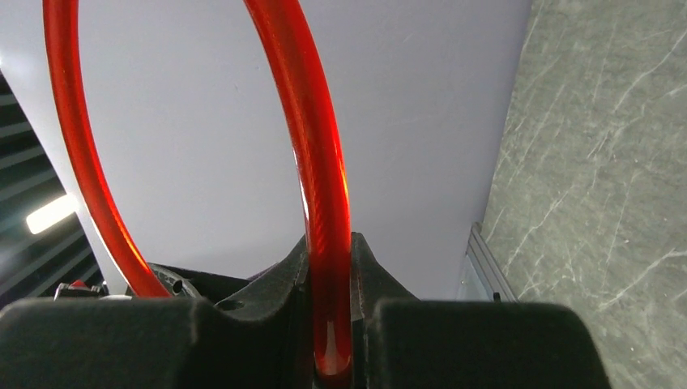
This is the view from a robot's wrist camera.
What is the depth value of the spot at pixel (623,325)?
1) 185 millimetres
2) 333 millimetres
-> 2
Which is further into the scene, the spot at pixel (425,23) or the spot at pixel (237,254)?
1) the spot at pixel (425,23)
2) the spot at pixel (237,254)
-> 2
Distance of the spot at pixel (109,71) from the lens?
1) 383 millimetres
2) 587 millimetres
-> 2
What is the distance between the camera and the spot at pixel (430,84)?
1) 582 millimetres
2) 317 millimetres
-> 1
Can you estimate how far the spot at pixel (296,68) is from the spot at pixel (425,23)?
1) 959 millimetres
2) 512 millimetres
3) 273 millimetres
-> 2
Which is closer: the spot at pixel (296,68), the spot at pixel (120,135)?
1) the spot at pixel (296,68)
2) the spot at pixel (120,135)
-> 1
